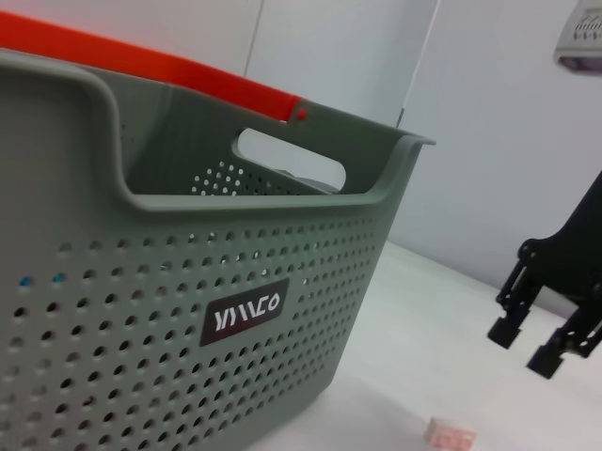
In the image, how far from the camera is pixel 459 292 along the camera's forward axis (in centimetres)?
75.9

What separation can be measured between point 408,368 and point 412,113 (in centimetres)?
49.6

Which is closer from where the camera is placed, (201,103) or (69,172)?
(69,172)

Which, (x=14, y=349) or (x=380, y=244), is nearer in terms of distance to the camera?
(x=14, y=349)

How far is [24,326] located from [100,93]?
0.248 ft

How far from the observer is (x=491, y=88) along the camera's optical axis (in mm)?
824

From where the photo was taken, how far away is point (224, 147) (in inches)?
19.33

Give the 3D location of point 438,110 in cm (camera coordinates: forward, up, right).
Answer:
(86.5, 17.9, 21.6)

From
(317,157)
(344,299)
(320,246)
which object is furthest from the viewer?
(317,157)

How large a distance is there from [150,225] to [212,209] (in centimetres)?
2.2

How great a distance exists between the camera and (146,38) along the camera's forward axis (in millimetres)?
474

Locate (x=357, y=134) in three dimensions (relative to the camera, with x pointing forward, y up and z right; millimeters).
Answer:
(422, 70, 46)

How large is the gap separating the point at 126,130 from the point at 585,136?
1.990 ft

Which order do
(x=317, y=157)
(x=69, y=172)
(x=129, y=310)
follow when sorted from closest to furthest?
(x=69, y=172) → (x=129, y=310) → (x=317, y=157)

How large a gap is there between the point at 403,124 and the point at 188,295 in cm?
72.5

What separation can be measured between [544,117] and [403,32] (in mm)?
227

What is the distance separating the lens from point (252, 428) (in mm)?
316

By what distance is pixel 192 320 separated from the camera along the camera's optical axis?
0.233 metres

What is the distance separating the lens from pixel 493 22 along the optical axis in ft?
2.666

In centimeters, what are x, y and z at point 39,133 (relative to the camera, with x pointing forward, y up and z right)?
(15.2, 2.5, -6.7)

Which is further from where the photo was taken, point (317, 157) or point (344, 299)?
point (317, 157)

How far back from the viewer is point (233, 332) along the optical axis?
0.851 feet

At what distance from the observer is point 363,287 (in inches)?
15.20
